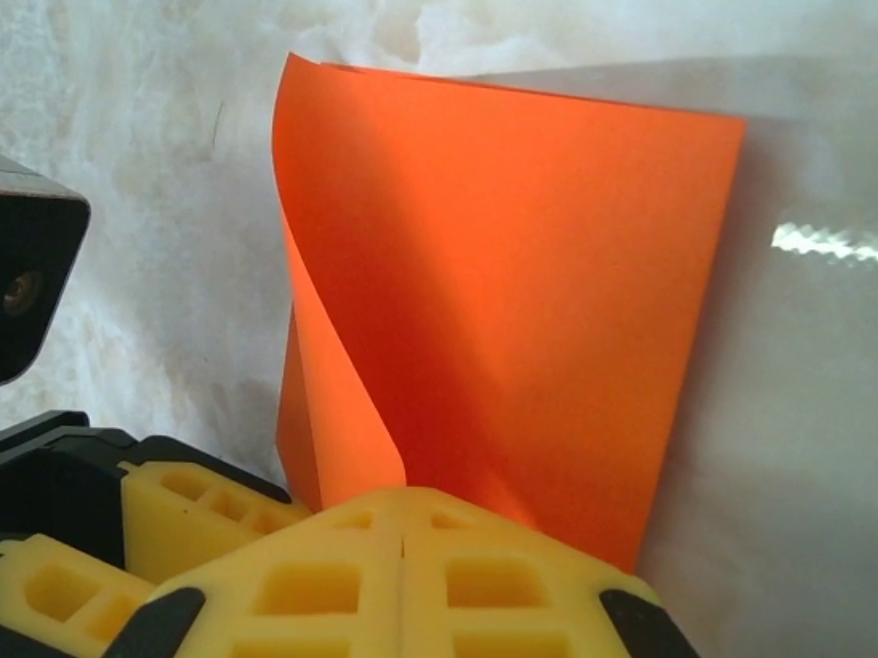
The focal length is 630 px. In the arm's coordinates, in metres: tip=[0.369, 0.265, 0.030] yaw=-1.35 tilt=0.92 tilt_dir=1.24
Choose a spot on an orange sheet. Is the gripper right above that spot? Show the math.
Orange sheet: pixel (500, 247)
Going straight down, the gripper lands at: (469, 497)
Gap right in the picture ≈ 0.007 m
Gap up in the picture ≈ 0.040 m
Picture right, in the arm's axes = (cos(yaw), sin(yaw)) = (cos(-1.35), sin(-1.35)) = (0.219, -0.976)
Picture up, in the arm's axes = (-sin(yaw), cos(yaw)) = (0.976, 0.219)
Move = gap right × picture right + gap up × picture up = 0.007 × (0.219, -0.976) + 0.040 × (0.976, 0.219) = (0.041, 0.002) m
Goal = tip + move = (0.369, 0.265) + (0.041, 0.002) = (0.410, 0.267) m
Distance to move = √(0.041² + 0.002²) = 0.041 m
Lined up (within 0.02 m)? 0.041 ≥ 0.02, so no
